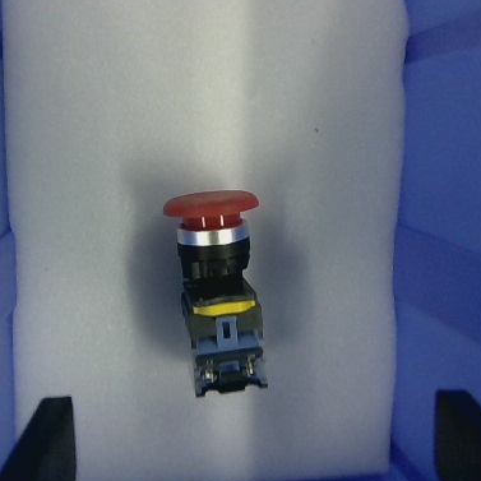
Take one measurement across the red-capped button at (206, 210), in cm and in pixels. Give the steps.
Real span ≈ 3.5 cm
Opposite edges: (166, 214), (254, 207)
Span in pixels = √((254 − 166)² + (214 − 207)²) = 88 px
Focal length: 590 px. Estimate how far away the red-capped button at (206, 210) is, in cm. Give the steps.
Distance = focal length × real span ÷ span in pixels = 590 × 3.5 ÷ 88 = 23.5 cm
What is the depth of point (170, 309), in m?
0.27
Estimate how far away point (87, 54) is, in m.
0.26
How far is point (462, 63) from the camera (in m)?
0.23
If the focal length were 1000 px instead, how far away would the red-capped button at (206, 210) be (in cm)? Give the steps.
Distance = focal length × real span ÷ span in pixels = 1000 × 3.5 ÷ 88 = 39.8 cm
